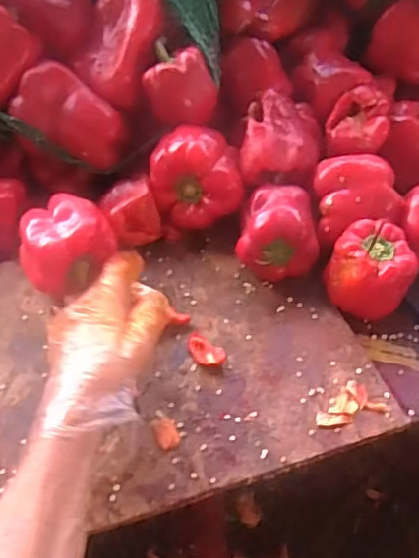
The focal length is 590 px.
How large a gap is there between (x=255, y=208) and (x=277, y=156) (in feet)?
0.180

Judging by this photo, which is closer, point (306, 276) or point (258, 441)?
point (258, 441)

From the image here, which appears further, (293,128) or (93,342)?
(293,128)

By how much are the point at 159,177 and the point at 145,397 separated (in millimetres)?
220

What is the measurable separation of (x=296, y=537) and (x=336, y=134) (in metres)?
0.518

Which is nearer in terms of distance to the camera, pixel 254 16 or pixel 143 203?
pixel 143 203

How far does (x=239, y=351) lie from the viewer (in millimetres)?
537

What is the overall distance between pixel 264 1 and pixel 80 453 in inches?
23.18

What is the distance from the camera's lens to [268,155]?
58.4 cm

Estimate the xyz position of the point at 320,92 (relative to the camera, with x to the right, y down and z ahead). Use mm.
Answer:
(123, -206, 675)

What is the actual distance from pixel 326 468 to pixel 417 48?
1.843 ft

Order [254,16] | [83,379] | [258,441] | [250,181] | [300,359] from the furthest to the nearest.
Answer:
[254,16] → [250,181] → [300,359] → [258,441] → [83,379]

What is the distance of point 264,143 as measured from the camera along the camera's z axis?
583 millimetres

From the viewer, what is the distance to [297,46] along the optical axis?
0.723 metres

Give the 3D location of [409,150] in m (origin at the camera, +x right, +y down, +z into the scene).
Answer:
(0.215, -0.137, 0.650)

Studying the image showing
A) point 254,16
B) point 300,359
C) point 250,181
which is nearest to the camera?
point 300,359

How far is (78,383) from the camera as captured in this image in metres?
0.418

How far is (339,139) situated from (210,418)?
322mm

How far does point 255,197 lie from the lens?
1.928 ft

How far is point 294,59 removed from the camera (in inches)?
28.49

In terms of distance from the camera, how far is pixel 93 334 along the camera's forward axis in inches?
17.82

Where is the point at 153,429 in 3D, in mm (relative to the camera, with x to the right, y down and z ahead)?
(-46, 125, 482)

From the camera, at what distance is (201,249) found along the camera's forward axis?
2.033ft
